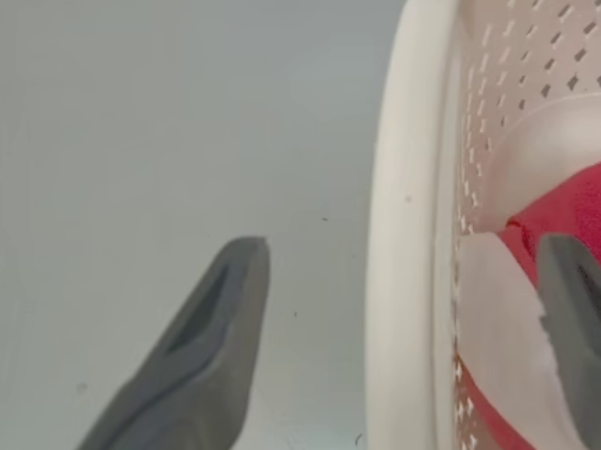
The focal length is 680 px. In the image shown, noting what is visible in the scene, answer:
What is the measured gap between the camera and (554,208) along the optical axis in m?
0.227

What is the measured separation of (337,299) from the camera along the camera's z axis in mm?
276

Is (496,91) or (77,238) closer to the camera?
(496,91)

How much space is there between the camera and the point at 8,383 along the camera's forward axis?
298 mm

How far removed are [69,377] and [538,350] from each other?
19.3cm

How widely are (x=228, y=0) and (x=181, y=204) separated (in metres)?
0.095

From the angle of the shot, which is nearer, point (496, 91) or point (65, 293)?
point (496, 91)

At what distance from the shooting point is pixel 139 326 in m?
0.293

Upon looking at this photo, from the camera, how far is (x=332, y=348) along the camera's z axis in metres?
0.275

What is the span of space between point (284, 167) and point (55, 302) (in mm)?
109

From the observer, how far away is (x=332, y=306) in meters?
0.277

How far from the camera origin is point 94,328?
29.6 centimetres

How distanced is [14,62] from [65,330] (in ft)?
0.419

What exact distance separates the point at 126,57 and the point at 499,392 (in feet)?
0.728

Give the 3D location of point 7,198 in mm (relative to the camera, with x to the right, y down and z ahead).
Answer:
(-126, -13, 316)

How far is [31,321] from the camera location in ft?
0.990

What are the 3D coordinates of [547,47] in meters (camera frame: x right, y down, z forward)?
(0.080, -0.058, 0.207)

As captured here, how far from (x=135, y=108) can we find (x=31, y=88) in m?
0.052

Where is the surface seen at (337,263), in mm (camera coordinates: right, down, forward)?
(15, 15, 278)

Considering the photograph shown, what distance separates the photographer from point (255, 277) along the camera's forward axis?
99 millimetres

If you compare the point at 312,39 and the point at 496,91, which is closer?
the point at 496,91
